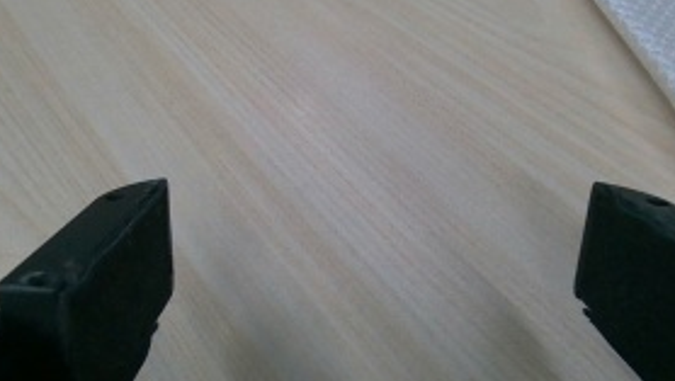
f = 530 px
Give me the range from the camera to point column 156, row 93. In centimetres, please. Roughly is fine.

15 cm

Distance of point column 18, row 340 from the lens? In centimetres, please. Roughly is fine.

6 cm

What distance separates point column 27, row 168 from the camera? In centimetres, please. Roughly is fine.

14 cm

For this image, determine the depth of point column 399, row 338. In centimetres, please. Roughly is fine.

12 cm

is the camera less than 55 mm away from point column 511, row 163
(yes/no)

no

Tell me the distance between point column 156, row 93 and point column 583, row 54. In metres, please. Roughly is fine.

0.13 m

